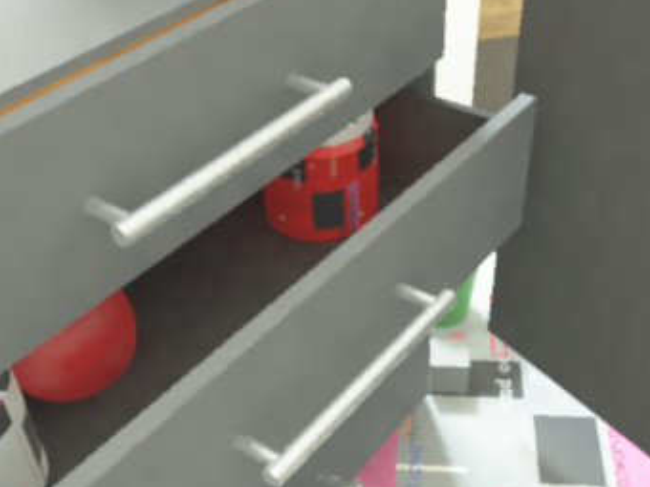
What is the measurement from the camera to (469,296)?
92.1cm

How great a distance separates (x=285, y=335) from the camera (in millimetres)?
444

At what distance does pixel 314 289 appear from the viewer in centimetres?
45.3

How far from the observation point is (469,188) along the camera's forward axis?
1.861 ft

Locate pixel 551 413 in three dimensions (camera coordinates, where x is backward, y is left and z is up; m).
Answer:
(-0.829, -0.218, -0.163)

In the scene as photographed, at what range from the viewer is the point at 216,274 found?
0.64 meters

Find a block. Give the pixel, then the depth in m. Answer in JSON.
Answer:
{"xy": [450, 365], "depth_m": 0.836}

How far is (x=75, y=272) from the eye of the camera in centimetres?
41.5

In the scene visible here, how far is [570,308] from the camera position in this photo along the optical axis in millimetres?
698

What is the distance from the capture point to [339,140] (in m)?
0.61

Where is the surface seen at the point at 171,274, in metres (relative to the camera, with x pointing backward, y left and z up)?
(-0.638, 0.111, -0.023)
